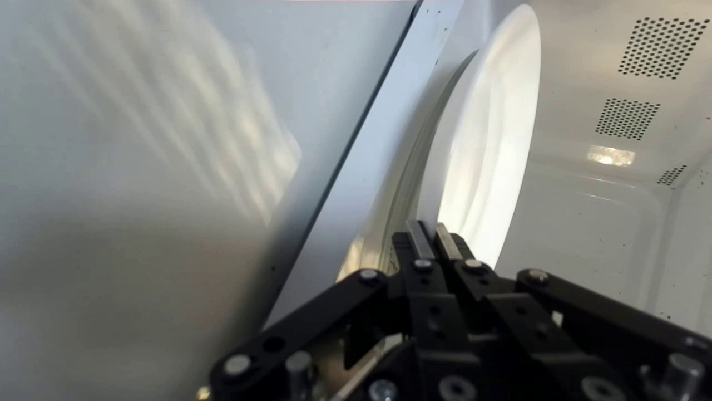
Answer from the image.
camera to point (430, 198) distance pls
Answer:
Roughly 17.4 cm.
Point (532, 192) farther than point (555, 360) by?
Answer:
Roughly 36.9 cm.
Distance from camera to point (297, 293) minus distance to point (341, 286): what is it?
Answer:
Roughly 8.8 cm.
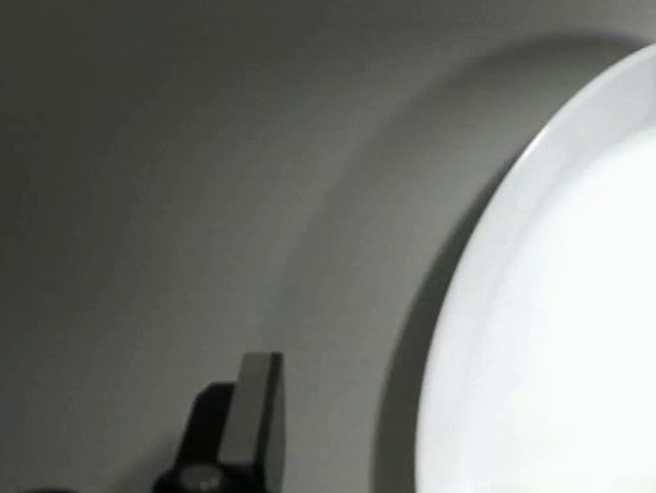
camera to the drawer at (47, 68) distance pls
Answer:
Roughly 16.5 cm.
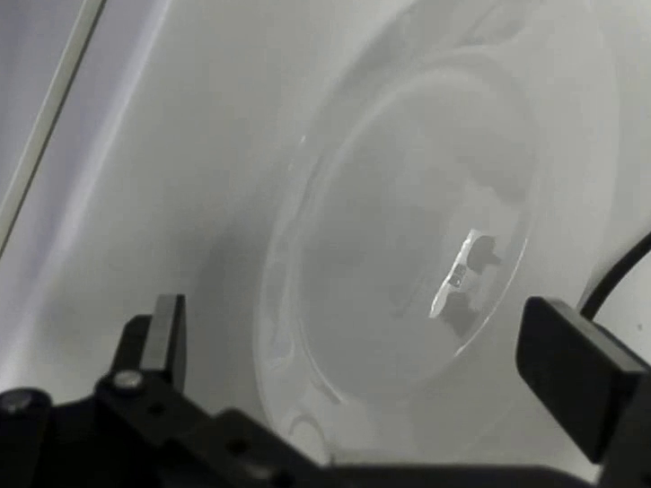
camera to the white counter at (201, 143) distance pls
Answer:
Roughly 15.8 cm.
